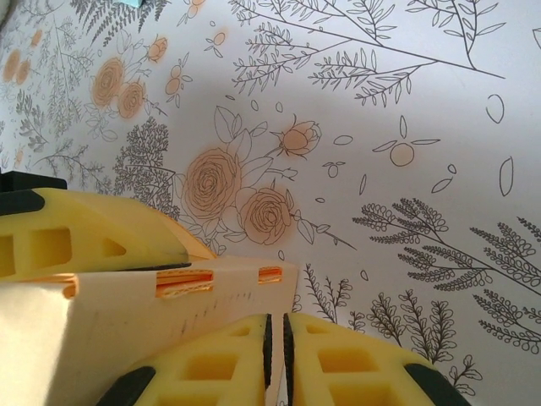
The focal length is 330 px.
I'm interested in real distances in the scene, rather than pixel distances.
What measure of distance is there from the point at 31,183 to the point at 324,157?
12.2cm

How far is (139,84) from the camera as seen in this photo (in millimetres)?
232

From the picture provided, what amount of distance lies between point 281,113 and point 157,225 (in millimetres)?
89

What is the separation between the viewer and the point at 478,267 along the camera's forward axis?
10.9 cm

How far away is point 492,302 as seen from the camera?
10.5 cm

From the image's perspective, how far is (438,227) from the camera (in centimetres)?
11.7

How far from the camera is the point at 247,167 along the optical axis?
167 millimetres

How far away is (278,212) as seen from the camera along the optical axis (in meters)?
0.153

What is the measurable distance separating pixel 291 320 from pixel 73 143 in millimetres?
259

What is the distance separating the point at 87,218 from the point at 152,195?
0.399ft

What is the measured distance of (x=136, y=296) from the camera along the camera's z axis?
6.0cm

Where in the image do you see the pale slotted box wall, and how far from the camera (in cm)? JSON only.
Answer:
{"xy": [126, 321], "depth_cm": 5.9}

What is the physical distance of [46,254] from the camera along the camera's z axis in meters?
0.084

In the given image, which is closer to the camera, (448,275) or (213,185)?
(448,275)

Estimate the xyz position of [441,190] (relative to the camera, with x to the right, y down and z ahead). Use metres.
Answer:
(0.061, -0.004, 0.119)

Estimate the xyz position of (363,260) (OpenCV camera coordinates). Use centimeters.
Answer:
(3.5, 2.2, 12.9)

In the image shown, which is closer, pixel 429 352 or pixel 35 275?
pixel 35 275

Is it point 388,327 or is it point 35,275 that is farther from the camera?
point 388,327
